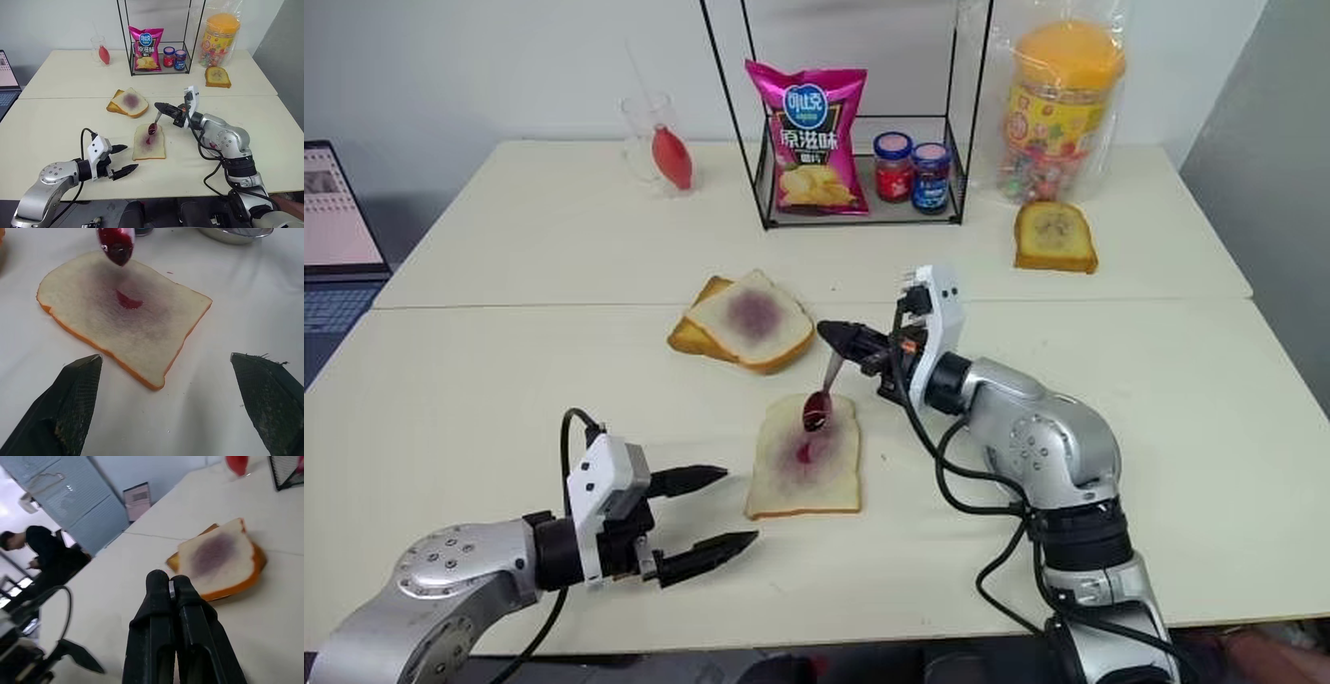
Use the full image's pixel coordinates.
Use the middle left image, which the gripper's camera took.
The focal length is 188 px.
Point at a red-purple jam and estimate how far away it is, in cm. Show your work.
Pixel: (128, 303)
Edge pixels: (117, 297), (139, 307)
Size in the image = √((139 - 117)² + (307 - 297)²) = 24 px
Physical size ≈ 2.2 cm
Depth = focal length · physical size / size in the image = 188 · 2.2 / 24 = 17.2 cm
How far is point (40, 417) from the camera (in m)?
0.055
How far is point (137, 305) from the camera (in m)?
0.163
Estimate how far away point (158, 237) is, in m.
0.250
